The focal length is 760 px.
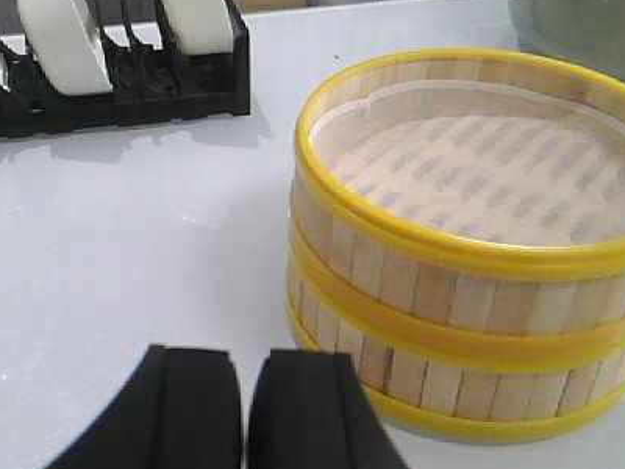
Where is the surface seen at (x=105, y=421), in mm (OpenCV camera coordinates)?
(-25, 22, 90)

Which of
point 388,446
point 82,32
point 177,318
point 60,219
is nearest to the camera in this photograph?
point 388,446

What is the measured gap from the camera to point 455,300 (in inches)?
14.65

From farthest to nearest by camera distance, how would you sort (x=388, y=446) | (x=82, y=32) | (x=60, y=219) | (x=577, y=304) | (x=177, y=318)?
(x=82, y=32)
(x=60, y=219)
(x=177, y=318)
(x=577, y=304)
(x=388, y=446)

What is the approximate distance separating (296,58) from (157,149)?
22.0 cm

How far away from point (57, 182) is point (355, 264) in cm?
31.3

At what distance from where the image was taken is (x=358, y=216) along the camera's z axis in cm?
37.6

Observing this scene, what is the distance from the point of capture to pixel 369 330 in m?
0.407

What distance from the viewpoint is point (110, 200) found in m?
0.584

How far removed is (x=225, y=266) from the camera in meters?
0.529

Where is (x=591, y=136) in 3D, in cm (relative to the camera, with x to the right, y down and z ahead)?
(17.4, -6.1, 50.2)

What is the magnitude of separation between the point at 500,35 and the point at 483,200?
47.0cm

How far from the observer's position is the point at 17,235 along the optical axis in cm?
54.4

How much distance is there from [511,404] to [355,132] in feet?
0.632

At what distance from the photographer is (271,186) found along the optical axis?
60.9cm

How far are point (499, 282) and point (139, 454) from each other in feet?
0.963

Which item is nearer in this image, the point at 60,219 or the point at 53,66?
the point at 60,219

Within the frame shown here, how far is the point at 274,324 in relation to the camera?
487 mm

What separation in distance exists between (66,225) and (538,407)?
13.59 inches

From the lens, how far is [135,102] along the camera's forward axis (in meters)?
0.664

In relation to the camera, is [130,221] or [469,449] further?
[130,221]

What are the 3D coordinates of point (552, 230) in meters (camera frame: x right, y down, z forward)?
(0.128, -0.002, 0.428)
